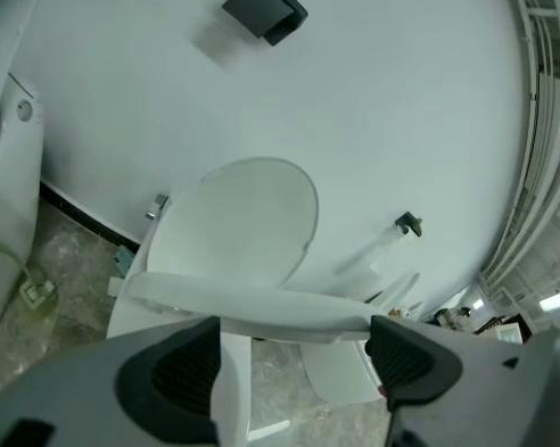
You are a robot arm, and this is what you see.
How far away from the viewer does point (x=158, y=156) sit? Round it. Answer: 50 centimeters.
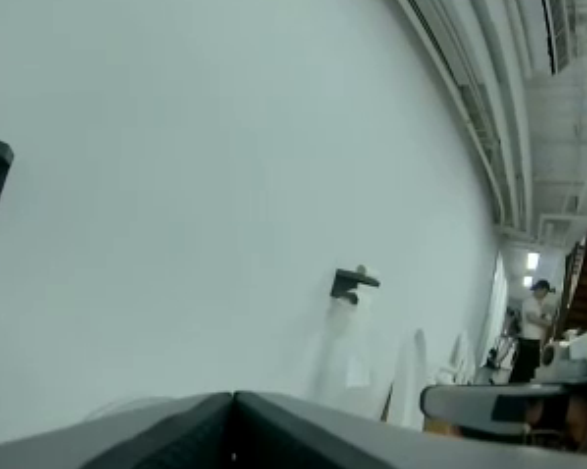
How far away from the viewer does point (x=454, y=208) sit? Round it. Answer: 211 centimeters.
